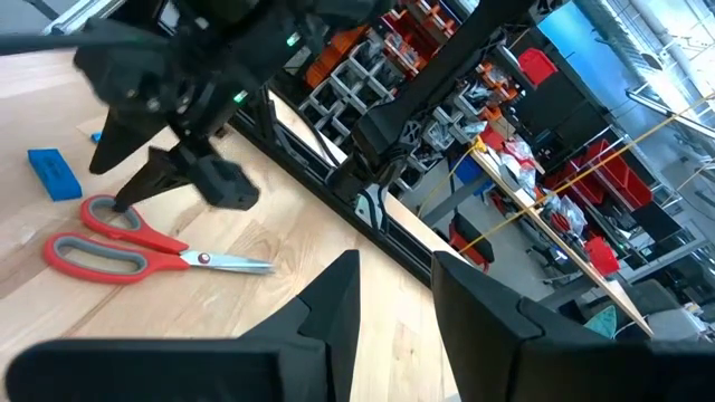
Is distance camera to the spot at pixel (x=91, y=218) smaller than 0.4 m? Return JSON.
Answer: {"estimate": true}
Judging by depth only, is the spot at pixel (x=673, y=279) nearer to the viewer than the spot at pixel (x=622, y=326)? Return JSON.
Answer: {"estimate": false}
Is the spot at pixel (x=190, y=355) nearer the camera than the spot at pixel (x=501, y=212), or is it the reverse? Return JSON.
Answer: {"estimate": "spot at pixel (x=190, y=355)"}
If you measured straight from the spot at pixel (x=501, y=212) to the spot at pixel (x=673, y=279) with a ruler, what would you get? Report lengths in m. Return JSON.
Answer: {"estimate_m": 2.29}
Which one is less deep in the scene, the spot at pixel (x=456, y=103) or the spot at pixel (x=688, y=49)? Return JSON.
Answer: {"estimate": "spot at pixel (x=456, y=103)"}
